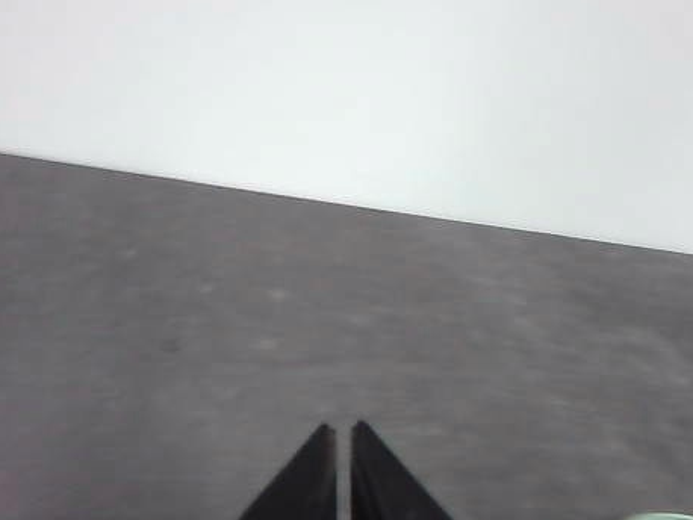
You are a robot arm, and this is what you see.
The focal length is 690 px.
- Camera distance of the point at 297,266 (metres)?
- 0.67 metres.
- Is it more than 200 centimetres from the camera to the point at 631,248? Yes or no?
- No.
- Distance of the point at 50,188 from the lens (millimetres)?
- 669 millimetres.
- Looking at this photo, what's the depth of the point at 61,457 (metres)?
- 0.42 metres.
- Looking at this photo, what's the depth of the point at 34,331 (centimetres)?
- 50 centimetres.
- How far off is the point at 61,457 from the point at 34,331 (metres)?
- 0.12 metres.
